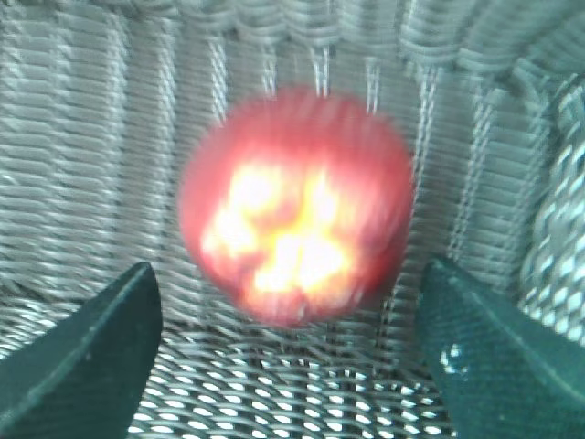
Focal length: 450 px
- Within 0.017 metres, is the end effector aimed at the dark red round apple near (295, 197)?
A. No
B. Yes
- A
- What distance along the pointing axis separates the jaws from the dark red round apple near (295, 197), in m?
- 0.005 metres
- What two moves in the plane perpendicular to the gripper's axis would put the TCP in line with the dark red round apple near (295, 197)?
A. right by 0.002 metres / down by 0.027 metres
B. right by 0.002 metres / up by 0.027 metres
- B
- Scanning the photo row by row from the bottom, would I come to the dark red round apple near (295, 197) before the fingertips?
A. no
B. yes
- A
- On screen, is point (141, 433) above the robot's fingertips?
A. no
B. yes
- A
